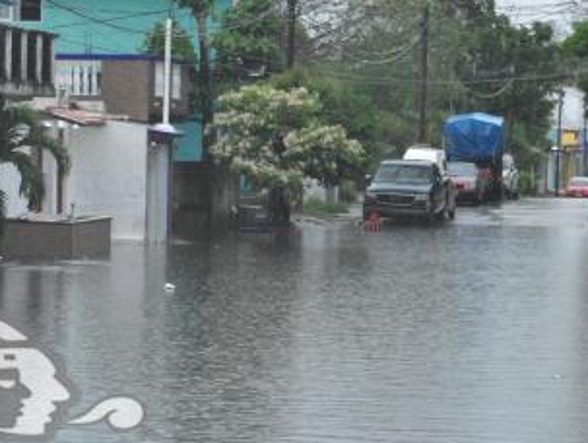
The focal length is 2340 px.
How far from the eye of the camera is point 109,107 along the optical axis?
6558 centimetres

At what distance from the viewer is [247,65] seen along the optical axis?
76.8 m

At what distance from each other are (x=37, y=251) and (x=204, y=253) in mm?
4906

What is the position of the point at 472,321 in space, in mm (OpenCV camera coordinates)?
(2371, 1332, 31376)

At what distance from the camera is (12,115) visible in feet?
161

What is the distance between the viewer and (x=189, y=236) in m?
65.6

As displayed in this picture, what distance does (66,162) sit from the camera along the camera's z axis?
4949 cm

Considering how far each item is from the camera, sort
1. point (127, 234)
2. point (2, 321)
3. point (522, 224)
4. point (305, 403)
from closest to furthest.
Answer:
point (305, 403), point (2, 321), point (127, 234), point (522, 224)

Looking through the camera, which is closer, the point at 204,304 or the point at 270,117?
the point at 204,304

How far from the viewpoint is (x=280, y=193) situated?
229 feet

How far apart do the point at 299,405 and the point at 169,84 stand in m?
47.9

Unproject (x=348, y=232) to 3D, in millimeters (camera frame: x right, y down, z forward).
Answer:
(1525, 303, 66262)

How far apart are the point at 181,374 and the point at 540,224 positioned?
49.8 meters

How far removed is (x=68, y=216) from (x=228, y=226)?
18.7 metres

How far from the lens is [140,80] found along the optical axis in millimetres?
65096

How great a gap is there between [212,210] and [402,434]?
5334 centimetres

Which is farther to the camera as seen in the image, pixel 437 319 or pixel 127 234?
pixel 127 234

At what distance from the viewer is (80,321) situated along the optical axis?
30.1 metres

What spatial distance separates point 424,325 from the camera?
30564 millimetres

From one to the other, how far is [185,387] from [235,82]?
54671 millimetres

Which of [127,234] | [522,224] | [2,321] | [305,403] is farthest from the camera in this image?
[522,224]

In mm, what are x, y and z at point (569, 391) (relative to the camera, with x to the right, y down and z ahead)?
(2594, 1603, 22279)

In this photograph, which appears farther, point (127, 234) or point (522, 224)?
point (522, 224)
